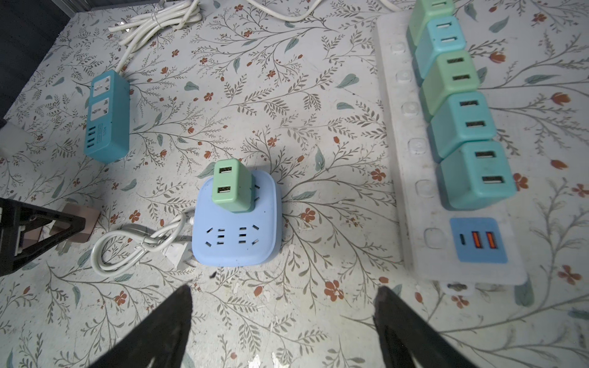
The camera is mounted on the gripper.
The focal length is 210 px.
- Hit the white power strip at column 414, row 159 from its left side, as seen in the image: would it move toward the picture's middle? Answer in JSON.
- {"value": "no"}
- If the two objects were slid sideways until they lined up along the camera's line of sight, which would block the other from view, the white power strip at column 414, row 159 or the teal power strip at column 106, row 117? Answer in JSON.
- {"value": "the white power strip"}
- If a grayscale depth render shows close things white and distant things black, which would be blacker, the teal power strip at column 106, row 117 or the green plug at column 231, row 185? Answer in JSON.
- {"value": "the teal power strip"}
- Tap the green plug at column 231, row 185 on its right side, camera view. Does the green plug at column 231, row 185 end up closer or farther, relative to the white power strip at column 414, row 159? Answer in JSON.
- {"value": "farther"}
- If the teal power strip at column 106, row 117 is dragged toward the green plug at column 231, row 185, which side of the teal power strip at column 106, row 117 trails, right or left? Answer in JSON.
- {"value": "left"}
